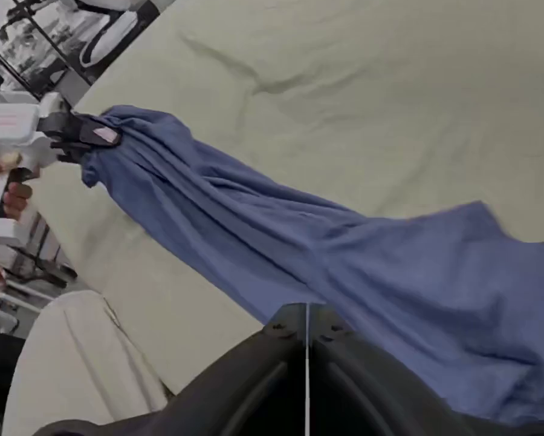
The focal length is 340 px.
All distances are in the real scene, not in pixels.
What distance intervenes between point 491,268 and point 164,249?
381 mm

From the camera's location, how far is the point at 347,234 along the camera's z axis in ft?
1.066

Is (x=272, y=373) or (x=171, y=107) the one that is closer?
(x=272, y=373)

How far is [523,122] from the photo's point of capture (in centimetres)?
28.5

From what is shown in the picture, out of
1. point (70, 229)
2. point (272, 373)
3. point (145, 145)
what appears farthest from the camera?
point (70, 229)

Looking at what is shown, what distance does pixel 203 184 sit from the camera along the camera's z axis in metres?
0.416

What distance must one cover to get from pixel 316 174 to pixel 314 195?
28 millimetres

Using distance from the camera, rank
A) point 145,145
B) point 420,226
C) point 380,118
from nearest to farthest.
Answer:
point 420,226, point 380,118, point 145,145

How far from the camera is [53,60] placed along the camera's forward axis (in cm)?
353.3

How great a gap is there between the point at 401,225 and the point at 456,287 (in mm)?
81

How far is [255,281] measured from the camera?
356mm

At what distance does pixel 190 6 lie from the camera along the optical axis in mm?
990

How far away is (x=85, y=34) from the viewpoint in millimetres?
2746

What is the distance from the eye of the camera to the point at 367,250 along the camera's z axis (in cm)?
31.1

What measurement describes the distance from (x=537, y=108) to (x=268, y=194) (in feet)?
1.057

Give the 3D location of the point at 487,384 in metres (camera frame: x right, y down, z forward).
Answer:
(0.158, 0.134, 0.211)

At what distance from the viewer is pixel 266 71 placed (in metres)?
0.542

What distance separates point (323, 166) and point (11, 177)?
0.418 meters

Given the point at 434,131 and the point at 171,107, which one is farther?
the point at 171,107

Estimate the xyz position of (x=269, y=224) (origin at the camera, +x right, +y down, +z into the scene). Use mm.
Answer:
(-2, 7, 364)

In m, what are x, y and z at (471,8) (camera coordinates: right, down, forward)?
(0.298, -0.307, 0.391)

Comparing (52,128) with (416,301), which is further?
(52,128)

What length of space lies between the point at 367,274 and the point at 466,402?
0.454 ft
